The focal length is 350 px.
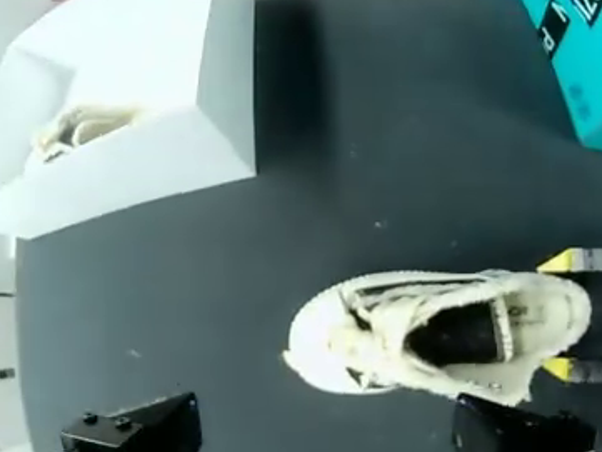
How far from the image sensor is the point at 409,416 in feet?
0.90

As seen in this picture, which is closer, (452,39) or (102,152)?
(102,152)

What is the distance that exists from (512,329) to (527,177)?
0.522 feet

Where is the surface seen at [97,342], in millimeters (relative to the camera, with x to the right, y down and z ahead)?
(-245, 127, 351)

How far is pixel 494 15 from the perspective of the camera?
0.36 metres

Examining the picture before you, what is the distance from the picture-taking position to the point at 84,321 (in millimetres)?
361

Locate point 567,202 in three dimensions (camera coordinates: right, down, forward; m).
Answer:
(0.276, -0.036, 0.293)

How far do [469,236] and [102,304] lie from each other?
404mm

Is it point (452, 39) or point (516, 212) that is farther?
point (452, 39)

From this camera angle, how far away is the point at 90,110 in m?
0.34

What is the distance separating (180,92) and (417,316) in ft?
1.23

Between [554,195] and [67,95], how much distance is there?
2.288 ft

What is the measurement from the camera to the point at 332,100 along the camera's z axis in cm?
36.5

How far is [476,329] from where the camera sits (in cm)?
22.4

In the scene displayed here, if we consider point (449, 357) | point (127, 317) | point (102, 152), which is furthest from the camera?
point (127, 317)

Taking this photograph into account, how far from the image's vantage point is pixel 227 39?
29.6 cm

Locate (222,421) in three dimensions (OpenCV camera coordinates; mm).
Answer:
(-82, 190, 305)

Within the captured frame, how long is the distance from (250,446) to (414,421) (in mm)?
161

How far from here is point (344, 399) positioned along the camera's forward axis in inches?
11.40

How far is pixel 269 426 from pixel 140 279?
0.21m

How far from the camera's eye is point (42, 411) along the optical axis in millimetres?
350

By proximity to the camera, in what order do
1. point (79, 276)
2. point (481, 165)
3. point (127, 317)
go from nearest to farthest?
point (481, 165), point (127, 317), point (79, 276)
